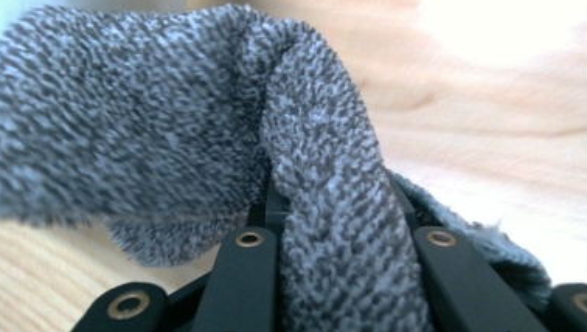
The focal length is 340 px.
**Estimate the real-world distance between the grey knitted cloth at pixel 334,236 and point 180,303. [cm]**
Roughly 3.3 centimetres.

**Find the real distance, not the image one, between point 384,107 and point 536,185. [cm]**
Around 7.5 centimetres.

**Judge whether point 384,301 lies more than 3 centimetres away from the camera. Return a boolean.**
true

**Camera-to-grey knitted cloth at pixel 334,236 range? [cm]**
Its depth is about 6.8 centimetres.

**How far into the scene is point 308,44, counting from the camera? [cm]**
I'd estimate 9.6 centimetres.

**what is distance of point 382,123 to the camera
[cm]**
Roughly 16.8 centimetres from the viewpoint.

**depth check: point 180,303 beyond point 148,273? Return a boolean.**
false

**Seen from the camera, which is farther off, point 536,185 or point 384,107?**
Point 384,107 sits farther back.

